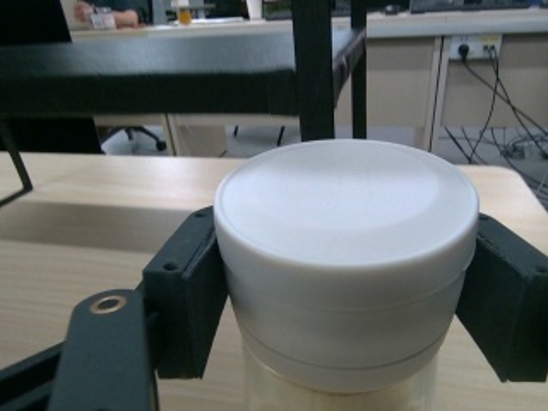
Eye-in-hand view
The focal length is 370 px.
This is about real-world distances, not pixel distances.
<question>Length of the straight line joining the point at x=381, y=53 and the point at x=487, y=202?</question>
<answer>114.3 cm.</answer>
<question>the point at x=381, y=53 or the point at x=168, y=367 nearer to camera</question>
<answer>The point at x=168, y=367.</answer>
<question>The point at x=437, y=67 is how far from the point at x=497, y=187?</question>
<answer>109.2 cm.</answer>
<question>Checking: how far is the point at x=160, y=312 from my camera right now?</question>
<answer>7.0 cm.</answer>
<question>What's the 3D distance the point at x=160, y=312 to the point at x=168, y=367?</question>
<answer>1.2 cm.</answer>
